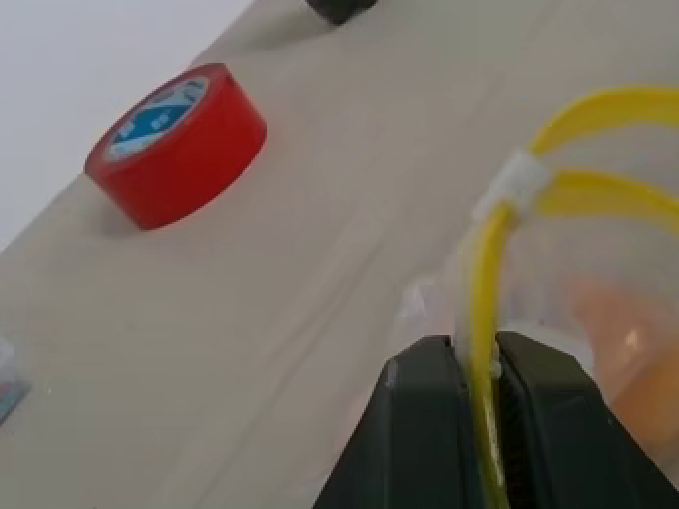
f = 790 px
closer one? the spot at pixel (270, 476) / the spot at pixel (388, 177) spot at pixel (270, 476)
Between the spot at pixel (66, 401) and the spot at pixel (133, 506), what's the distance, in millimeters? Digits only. 108
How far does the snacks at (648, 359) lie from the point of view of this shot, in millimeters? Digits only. 198
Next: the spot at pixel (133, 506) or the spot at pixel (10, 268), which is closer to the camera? spot at pixel (133, 506)
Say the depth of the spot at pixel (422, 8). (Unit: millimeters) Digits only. 494
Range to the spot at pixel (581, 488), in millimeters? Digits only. 64
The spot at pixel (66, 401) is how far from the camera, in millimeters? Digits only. 376
